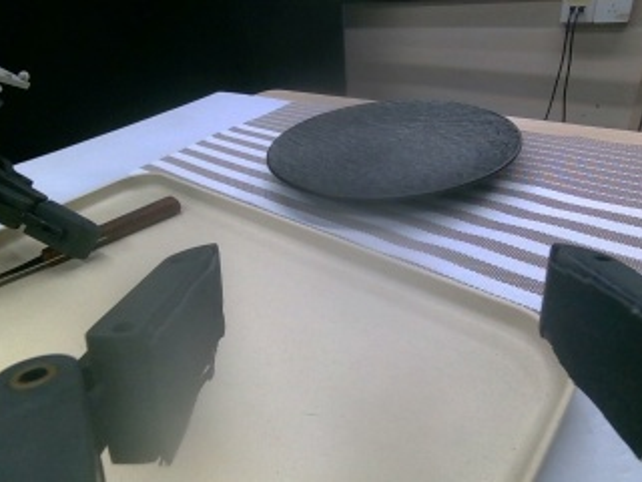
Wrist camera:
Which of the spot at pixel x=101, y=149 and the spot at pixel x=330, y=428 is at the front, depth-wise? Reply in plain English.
The spot at pixel x=330, y=428, it seems.
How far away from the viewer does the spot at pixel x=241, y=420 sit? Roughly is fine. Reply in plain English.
Around 18 cm.
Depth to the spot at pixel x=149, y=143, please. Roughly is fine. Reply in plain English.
The camera is 51 cm from the spot at pixel x=149, y=143.
